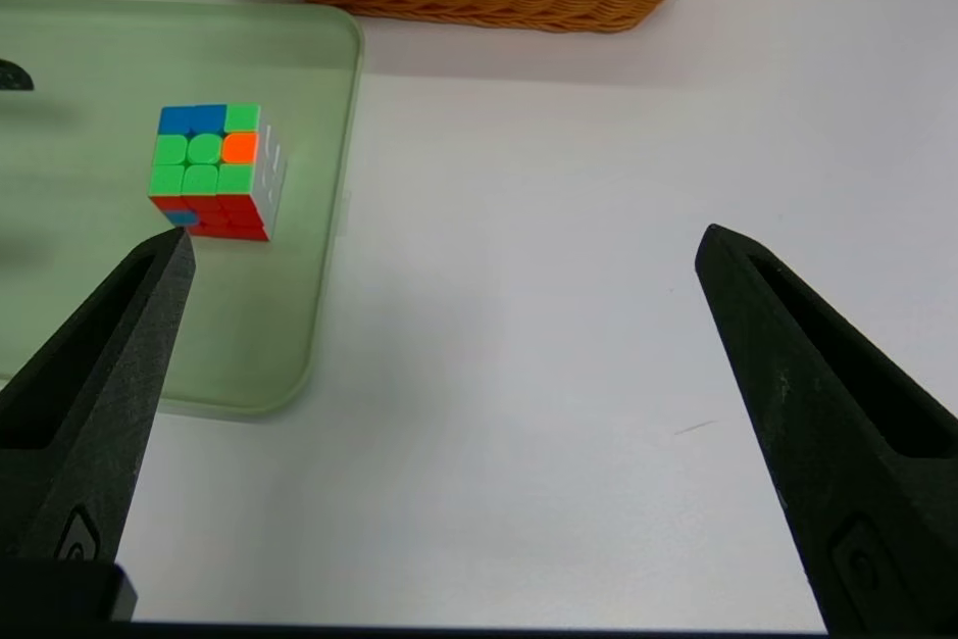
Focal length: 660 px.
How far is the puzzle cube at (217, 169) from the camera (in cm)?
37.2
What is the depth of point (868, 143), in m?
0.39
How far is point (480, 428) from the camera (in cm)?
34.3
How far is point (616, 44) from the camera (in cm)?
42.7
